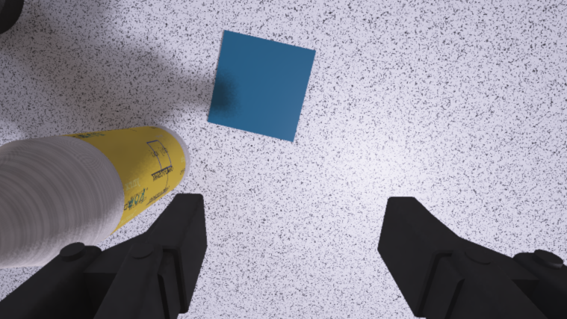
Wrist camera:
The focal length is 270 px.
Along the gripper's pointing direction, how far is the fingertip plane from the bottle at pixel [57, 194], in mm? 33 millimeters.
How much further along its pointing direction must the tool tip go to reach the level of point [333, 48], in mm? 197 millimeters.
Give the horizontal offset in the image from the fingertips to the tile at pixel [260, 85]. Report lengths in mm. 15 millimeters to the left.
